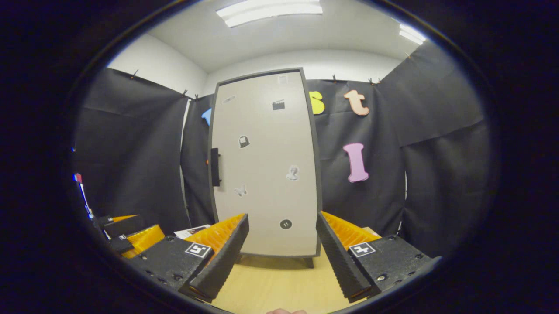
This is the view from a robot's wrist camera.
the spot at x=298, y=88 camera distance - 457 mm
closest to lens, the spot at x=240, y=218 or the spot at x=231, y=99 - the spot at x=240, y=218
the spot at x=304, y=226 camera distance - 414 mm
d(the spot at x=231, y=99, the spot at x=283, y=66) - 1228 mm
